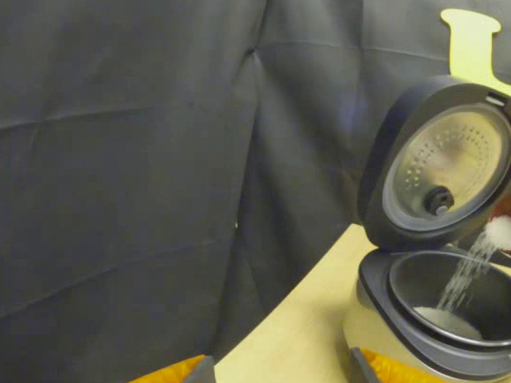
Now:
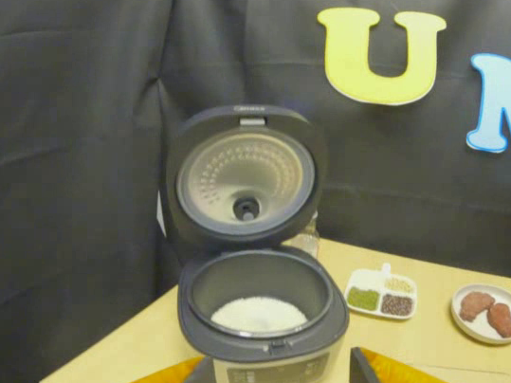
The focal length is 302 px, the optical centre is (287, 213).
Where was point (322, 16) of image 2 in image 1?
[446, 15]
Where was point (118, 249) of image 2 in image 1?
[190, 242]
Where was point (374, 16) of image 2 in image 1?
[495, 24]
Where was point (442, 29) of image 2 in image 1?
out of view
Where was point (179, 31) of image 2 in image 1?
[283, 5]
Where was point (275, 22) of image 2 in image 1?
[396, 11]
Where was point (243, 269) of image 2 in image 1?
[416, 272]
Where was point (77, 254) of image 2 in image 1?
[143, 245]
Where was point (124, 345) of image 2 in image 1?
[250, 372]
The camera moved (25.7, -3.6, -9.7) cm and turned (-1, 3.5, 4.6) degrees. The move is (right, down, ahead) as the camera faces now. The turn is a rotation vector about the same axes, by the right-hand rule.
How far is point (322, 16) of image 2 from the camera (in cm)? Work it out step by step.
In image 1: (446, 15)
Lens distortion: too large to triangulate
Estimated depth ≈ 69.1 cm
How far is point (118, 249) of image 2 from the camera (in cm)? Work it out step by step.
In image 1: (190, 242)
Lens distortion: too large to triangulate
Estimated depth ≈ 90.2 cm
